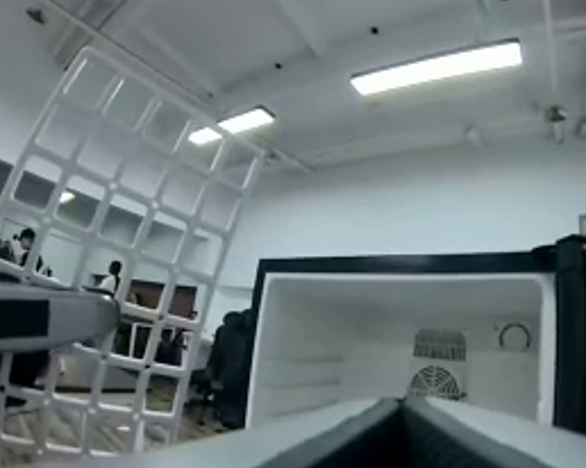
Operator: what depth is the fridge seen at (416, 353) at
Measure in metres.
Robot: 0.513m
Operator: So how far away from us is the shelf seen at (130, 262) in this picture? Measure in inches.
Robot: 8.6in
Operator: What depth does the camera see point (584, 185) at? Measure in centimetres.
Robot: 226.4cm
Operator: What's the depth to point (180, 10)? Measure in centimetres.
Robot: 280.7cm
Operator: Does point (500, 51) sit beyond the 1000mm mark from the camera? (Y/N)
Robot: Y
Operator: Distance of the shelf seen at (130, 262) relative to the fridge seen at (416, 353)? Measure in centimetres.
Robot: 45.2cm
